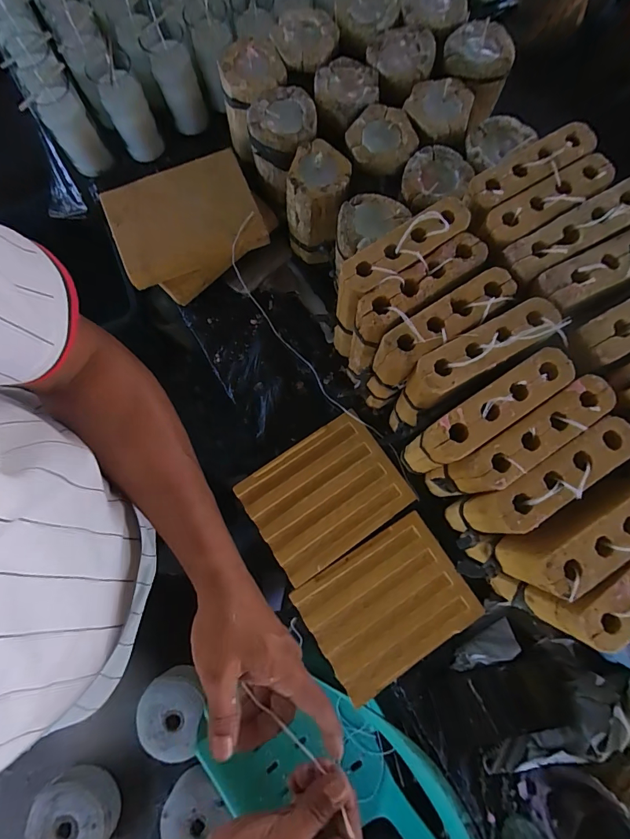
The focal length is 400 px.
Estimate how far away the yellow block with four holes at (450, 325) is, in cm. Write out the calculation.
Edges: (375, 375), (508, 272)
Real size ≈ 19.1 cm
Size in pixels = sqrt((508 - 375)^2 + (375 - 272)^2) = 168 px
Distance from the camera = focal length * real size / size in pixels = 400 * 19.1 / 168 = 45.5 cm
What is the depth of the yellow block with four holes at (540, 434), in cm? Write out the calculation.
Edges: (455, 489), (609, 388)
Real size ≈ 20.0 cm
Size in pixels = sqrt((609 - 455)^2 + (489 - 388)^2) = 184 px
Distance from the camera = focal length * real size / size in pixels = 400 * 20.0 / 184 = 43.5 cm
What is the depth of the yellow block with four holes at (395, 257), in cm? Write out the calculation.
Edges: (336, 315), (462, 202)
Real size ≈ 20.7 cm
Size in pixels = sqrt((462 - 336)^2 + (315 - 202)^2) = 169 px
Distance from the camera = focal length * real size / size in pixels = 400 * 20.7 / 169 = 49.0 cm
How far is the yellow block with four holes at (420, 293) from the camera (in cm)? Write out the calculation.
Edges: (356, 331), (479, 239)
Real size ≈ 17.5 cm
Size in pixels = sqrt((479 - 356)^2 + (331 - 239)^2) = 154 px
Distance from the camera = focal length * real size / size in pixels = 400 * 17.5 / 154 = 45.5 cm
